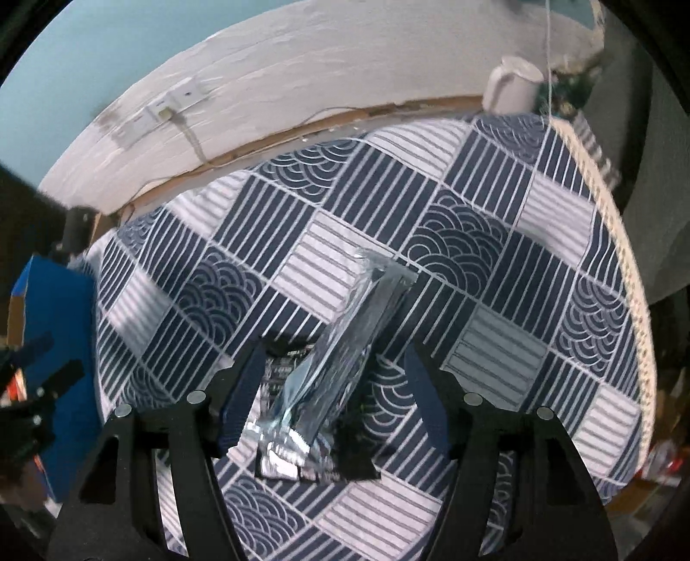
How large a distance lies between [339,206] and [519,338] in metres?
0.179

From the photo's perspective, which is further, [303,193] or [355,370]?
[303,193]

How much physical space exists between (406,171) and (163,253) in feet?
0.805

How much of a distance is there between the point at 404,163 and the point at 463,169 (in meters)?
0.053

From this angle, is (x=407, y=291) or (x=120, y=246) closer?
(x=407, y=291)

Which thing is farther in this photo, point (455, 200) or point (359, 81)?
point (359, 81)

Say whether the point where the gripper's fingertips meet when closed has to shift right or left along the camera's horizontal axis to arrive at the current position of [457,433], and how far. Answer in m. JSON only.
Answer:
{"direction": "right", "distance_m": 0.036}

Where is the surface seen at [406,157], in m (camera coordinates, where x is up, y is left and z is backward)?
(0.105, -0.063, -0.207)

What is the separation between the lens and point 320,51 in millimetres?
468

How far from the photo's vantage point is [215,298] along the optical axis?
21.9cm

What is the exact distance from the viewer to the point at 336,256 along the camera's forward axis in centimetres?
20.9

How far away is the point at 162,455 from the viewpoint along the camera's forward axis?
0.589ft

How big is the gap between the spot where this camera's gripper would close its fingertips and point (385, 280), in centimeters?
6.8

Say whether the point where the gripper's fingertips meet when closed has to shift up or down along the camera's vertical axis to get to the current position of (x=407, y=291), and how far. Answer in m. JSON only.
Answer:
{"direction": "up", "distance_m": 0.028}

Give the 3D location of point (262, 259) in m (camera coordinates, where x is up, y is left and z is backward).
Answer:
(0.017, 0.060, -0.219)

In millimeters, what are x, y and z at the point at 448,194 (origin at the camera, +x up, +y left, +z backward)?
(70, -95, -199)

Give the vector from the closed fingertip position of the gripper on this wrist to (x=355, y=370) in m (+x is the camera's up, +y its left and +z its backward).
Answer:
(-0.018, -0.012, -0.023)

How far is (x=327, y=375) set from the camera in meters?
0.145

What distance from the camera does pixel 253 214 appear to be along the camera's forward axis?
22.3 cm

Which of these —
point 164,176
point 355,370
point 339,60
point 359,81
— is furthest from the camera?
point 164,176

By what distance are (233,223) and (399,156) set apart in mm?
158

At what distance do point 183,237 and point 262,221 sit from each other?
87 mm

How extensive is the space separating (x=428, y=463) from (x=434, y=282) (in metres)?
0.139

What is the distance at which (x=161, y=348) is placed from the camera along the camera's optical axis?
0.214m

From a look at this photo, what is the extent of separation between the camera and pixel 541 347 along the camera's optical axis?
157 millimetres

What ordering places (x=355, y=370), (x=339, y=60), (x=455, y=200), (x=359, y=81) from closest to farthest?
(x=355, y=370) → (x=455, y=200) → (x=339, y=60) → (x=359, y=81)

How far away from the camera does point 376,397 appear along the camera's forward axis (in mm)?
180
